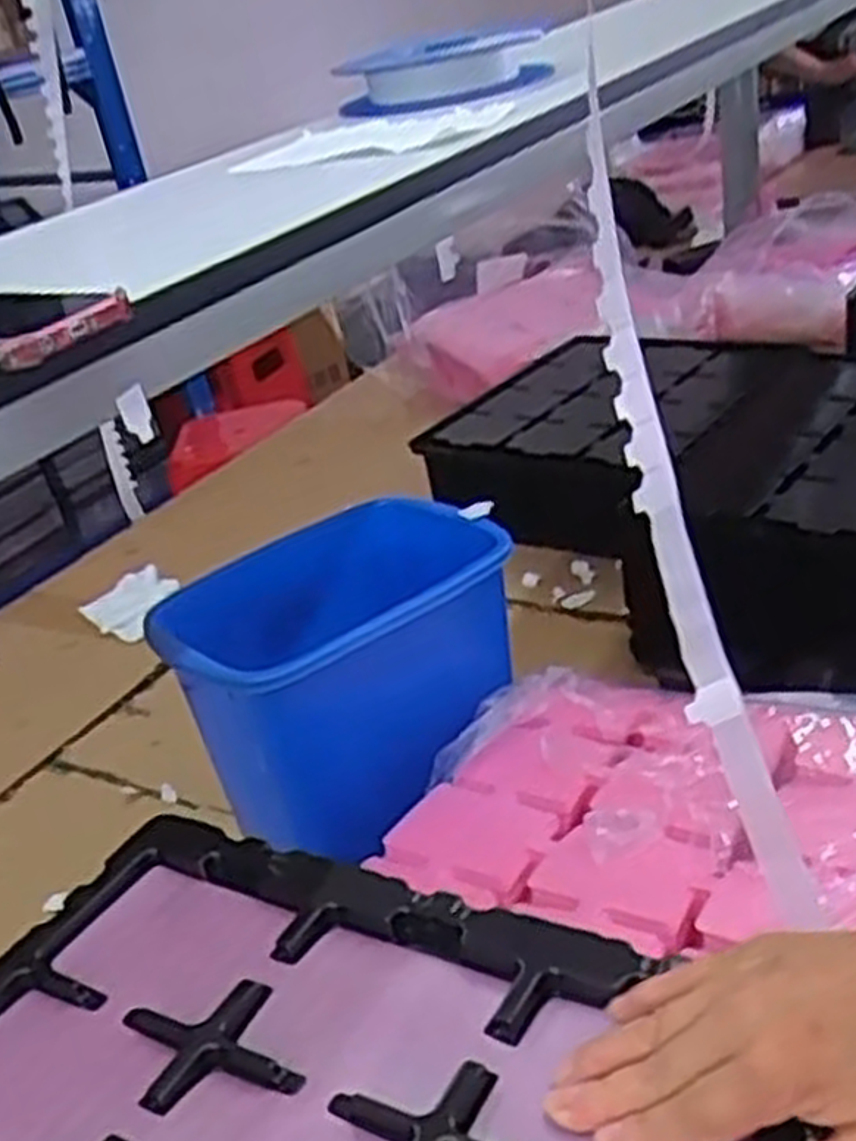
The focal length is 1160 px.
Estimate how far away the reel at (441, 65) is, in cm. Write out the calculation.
Opposite edges: (333, 69), (547, 32)
Actual size: about 20.1 cm
Apparent size = sqrt((547 - 333)^2 + (69 - 32)^2) = 217 px
Distance = focal length * actual size / apparent size = 1160 * 20.1 / 217 = 107.4 cm
